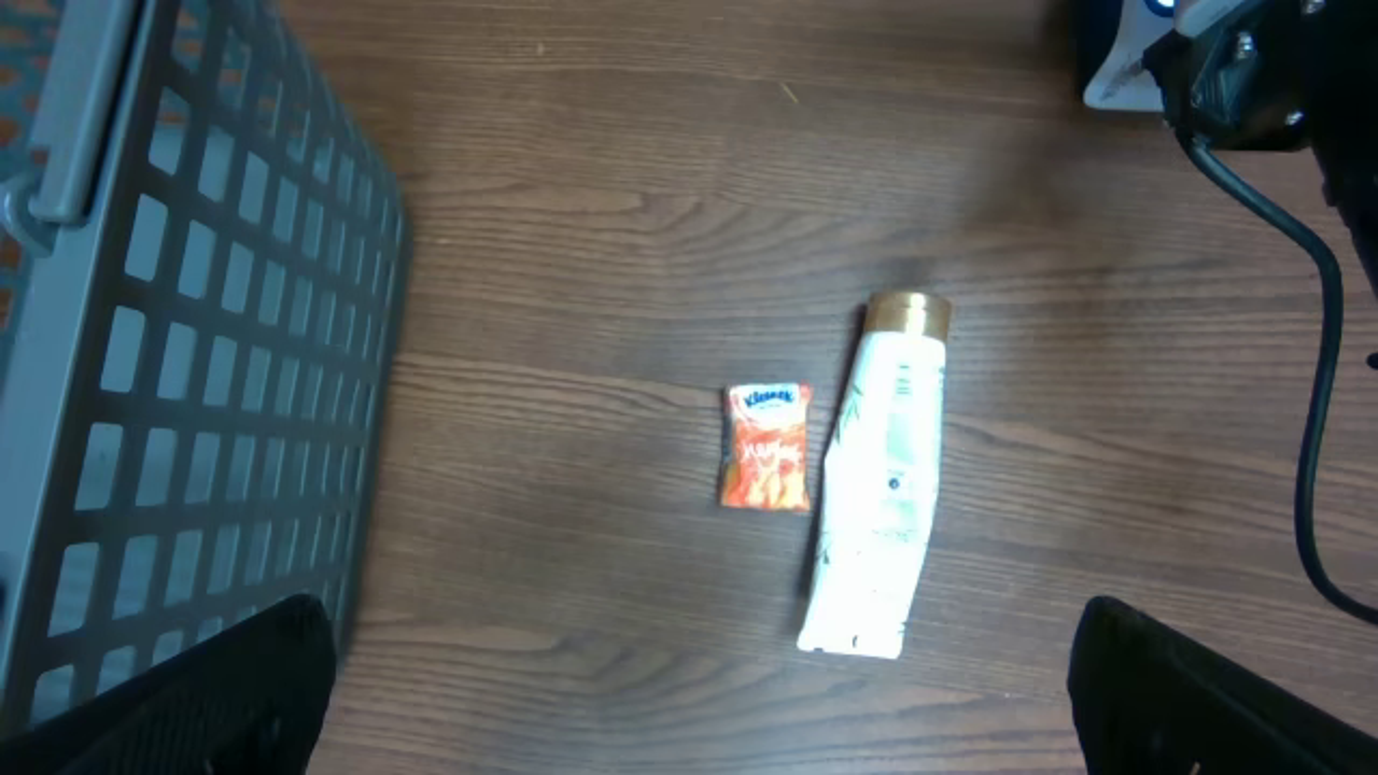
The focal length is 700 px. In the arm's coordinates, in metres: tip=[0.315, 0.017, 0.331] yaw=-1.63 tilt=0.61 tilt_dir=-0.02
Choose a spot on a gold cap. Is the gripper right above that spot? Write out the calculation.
Gold cap: at (901, 311)
Spot straight below the gripper: (701, 527)
Offset right in the image ≈ 0.117 m
Offset up in the image ≈ 0.128 m
Image right, in the arm's axes = (cos(yaw), sin(yaw)) = (cos(-1.63), sin(-1.63)) = (-0.059, -0.998)
Image up, in the arm's axes = (-sin(yaw), cos(yaw)) = (0.998, -0.059)
Move = offset right · image right + offset up · image up = 0.117 · (-0.059, -0.998) + 0.128 · (0.998, -0.059) = (0.121, -0.124) m
Goal = tip + move = (0.315, 0.017) + (0.121, -0.124) = (0.436, -0.107) m
Length of the move = √(0.121² + (-0.124)²) = 0.173 m
Lined up (within 0.02 m)? 0.173 ≥ 0.02, so no
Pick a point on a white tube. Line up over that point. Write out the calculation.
White tube: at (888, 438)
Spot straight below the gripper: (701, 527)
Offset right in the image ≈ 0.106 m
Offset up in the image ≈ 0.053 m
Image right, in the arm's axes = (cos(yaw), sin(yaw)) = (cos(-1.63), sin(-1.63)) = (-0.059, -0.998)
Image up, in the arm's axes = (-sin(yaw), cos(yaw)) = (0.998, -0.059)
Move = offset right · image right + offset up · image up = 0.106 · (-0.059, -0.998) + 0.053 · (0.998, -0.059) = (0.047, -0.109) m
Goal = tip + move = (0.315, 0.017) + (0.047, -0.109) = (0.362, -0.092) m
Length of the move = √(0.047² + (-0.109)²) = 0.119 m
Lined up already (within 0.02 m)? 0.119 ≥ 0.02, so no
